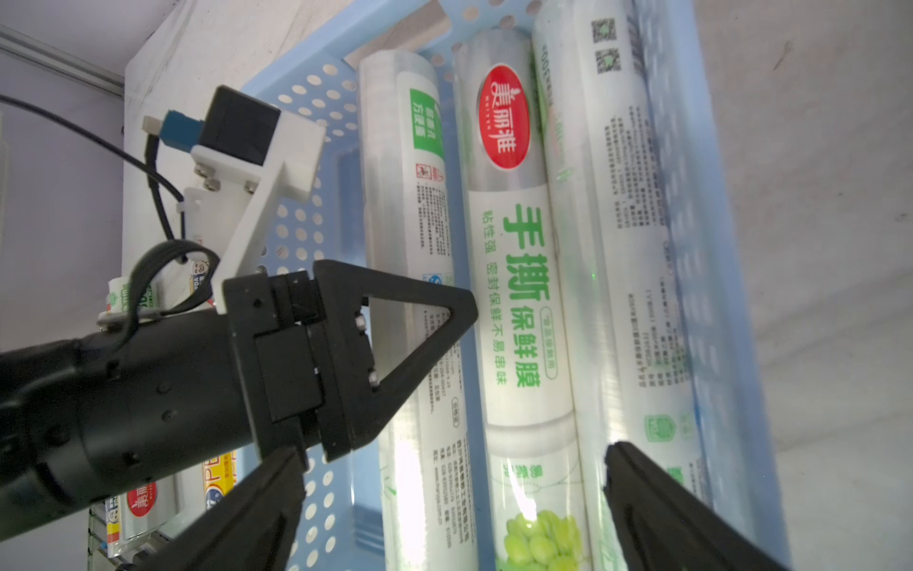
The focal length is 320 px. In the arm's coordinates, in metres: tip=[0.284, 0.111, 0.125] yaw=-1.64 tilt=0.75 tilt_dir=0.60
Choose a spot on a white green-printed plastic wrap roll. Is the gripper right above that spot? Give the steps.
White green-printed plastic wrap roll: at (626, 339)
Going straight down, the gripper lands at: (523, 407)
Offset right in the image ≈ 0.045 m
Offset up in the image ≈ 0.031 m
Image right, in the arm's axes = (cos(yaw), sin(yaw)) = (cos(-1.64), sin(-1.64)) = (-0.069, -0.998)
Image up, in the arm's axes = (-sin(yaw), cos(yaw)) = (0.998, -0.069)
Move = offset right × image right + offset up × image up = 0.045 × (-0.069, -0.998) + 0.031 × (0.998, -0.069) = (0.028, -0.047) m
New position = tip + move = (0.284, 0.111) + (0.028, -0.047) = (0.312, 0.064) m
Distance to move = √(0.028² + (-0.047)²) = 0.055 m
Lined up (within 0.02 m)? 0.055 ≥ 0.02, so no
